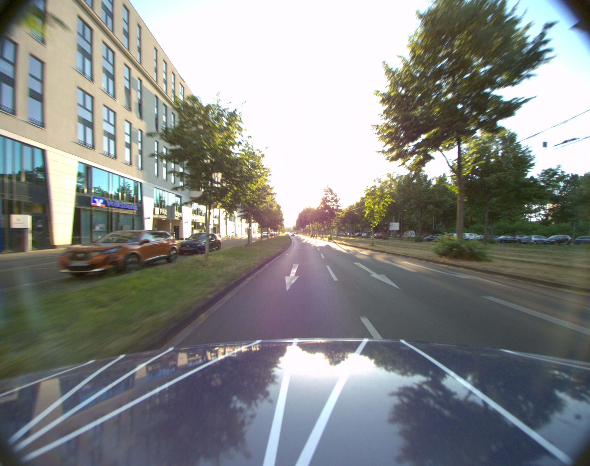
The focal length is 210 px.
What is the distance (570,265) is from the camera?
9613 mm

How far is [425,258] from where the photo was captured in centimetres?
1125

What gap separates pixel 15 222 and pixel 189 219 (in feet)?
74.4

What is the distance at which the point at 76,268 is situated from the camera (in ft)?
19.3

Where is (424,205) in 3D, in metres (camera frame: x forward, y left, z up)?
(29.53, -18.25, 4.22)

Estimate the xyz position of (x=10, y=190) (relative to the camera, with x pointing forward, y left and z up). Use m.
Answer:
(12.57, 17.34, 2.71)

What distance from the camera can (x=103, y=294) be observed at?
482cm

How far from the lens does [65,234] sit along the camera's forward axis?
50.9 feet

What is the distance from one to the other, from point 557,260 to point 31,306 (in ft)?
68.3

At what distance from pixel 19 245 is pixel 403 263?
73.4 feet

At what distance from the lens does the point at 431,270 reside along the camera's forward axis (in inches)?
347

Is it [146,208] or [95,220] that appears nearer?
[95,220]

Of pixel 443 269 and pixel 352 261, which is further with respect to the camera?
pixel 352 261

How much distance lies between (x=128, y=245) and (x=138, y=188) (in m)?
20.7

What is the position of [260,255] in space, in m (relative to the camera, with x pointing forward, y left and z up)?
(12.98, 2.27, -1.28)

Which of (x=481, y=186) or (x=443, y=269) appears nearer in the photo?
(x=443, y=269)

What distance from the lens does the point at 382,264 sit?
10.5m

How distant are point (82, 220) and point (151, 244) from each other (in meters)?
15.1

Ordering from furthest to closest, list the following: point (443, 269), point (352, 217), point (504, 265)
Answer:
point (352, 217) → point (504, 265) → point (443, 269)

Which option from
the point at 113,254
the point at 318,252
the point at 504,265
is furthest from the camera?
the point at 318,252

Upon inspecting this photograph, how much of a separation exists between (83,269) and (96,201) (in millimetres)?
17052

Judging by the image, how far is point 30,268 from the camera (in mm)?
8619

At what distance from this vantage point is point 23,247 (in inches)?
495
